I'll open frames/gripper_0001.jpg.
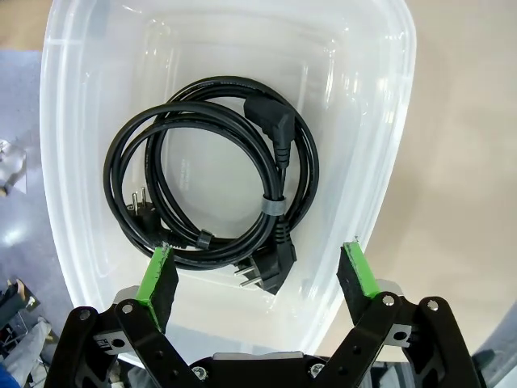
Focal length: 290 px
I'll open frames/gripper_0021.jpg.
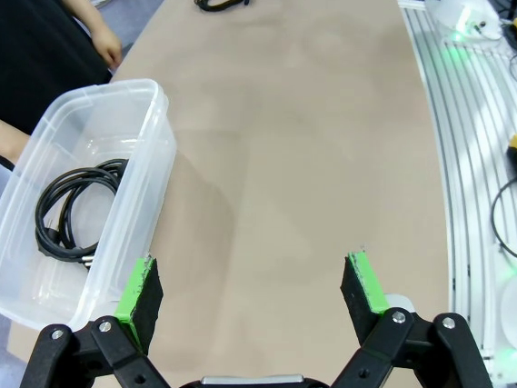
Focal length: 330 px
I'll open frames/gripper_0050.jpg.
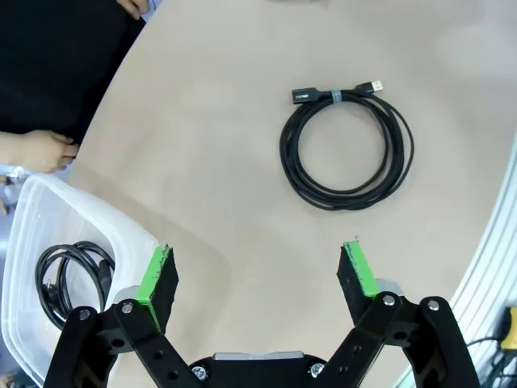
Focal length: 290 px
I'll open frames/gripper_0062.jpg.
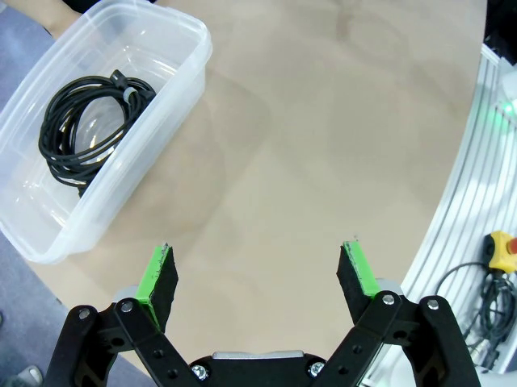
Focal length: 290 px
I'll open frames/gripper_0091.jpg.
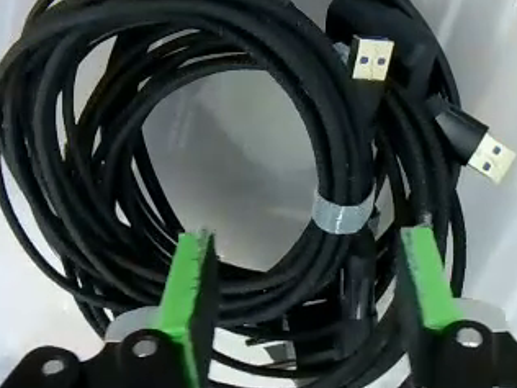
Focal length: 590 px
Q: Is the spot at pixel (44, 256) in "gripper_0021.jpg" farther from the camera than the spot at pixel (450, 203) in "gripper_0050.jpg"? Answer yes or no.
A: yes
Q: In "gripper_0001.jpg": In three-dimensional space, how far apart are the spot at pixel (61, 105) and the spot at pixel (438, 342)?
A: 23.7 cm
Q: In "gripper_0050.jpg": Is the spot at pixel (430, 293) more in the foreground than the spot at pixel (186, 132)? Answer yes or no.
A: yes
